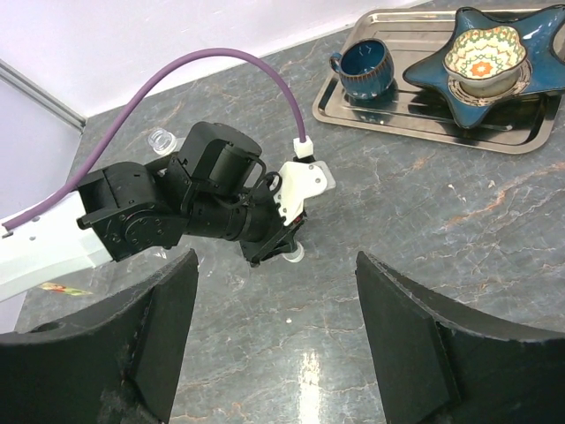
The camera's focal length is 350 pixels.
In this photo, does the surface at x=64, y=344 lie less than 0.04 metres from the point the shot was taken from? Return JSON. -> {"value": false}
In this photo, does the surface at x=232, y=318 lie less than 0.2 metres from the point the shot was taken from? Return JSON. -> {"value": false}
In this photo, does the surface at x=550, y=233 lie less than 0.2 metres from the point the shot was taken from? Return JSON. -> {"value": false}
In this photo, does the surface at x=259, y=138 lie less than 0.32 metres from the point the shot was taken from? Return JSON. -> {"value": false}
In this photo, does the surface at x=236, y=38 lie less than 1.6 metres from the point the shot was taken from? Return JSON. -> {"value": true}
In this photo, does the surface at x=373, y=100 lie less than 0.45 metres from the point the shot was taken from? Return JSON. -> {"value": false}
